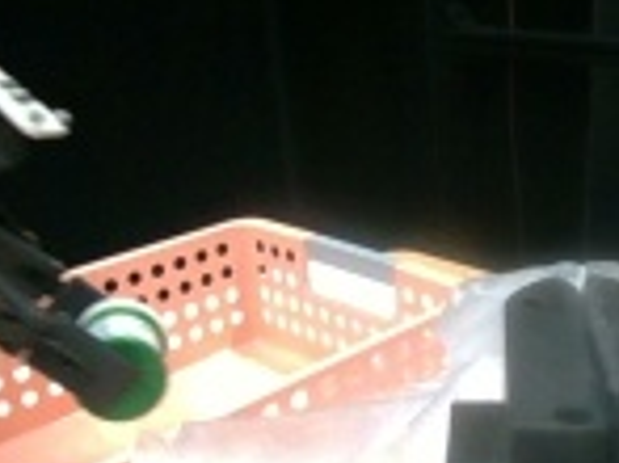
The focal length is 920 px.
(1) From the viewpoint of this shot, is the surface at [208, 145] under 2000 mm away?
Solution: yes
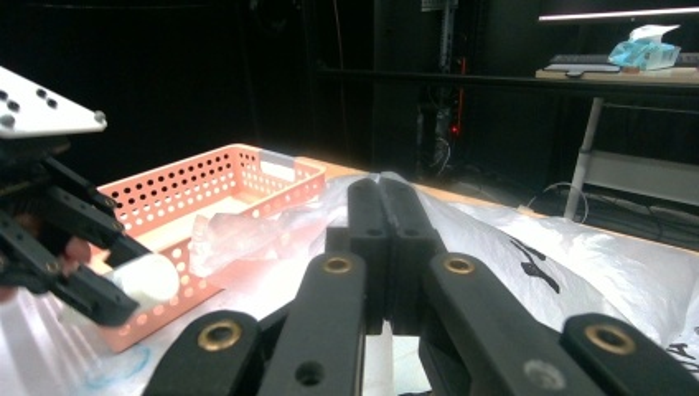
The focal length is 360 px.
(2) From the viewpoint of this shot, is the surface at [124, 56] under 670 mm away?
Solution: no
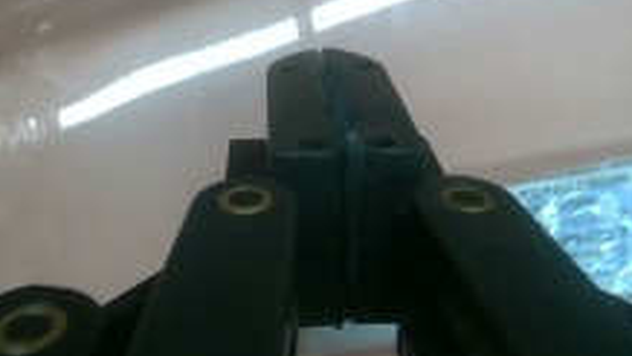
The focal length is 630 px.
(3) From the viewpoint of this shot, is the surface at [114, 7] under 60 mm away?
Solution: no
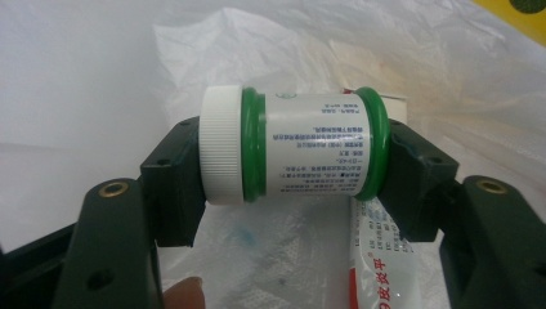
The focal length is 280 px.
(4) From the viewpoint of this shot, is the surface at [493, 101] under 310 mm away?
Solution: yes
